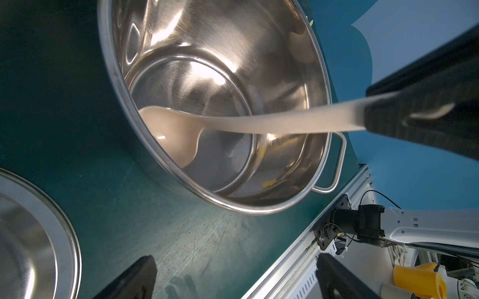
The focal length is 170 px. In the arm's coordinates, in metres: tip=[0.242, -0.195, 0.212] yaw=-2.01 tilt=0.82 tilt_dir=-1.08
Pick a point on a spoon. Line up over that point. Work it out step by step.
Spoon: at (343, 119)
Where the gripper would land: (168, 211)
Offset right in the image ~ 0.038 m
Offset up in the image ~ 0.068 m
Image right, in the arm's axes = (cos(yaw), sin(yaw)) = (cos(-2.01), sin(-2.01)) = (-0.425, -0.905)
Image up, in the arm's axes = (-sin(yaw), cos(yaw)) = (0.905, -0.425)
Move = offset right * image right + offset up * image up = 0.038 * (-0.425, -0.905) + 0.068 * (0.905, -0.425) = (0.045, -0.063) m
Target = tip + move = (0.242, -0.195) + (0.045, -0.063) = (0.287, -0.258) m
Distance to move = sqrt(0.045**2 + (-0.063)**2) = 0.077 m
Lined up to begin with (within 0.02 m)? 0.077 >= 0.02, so no
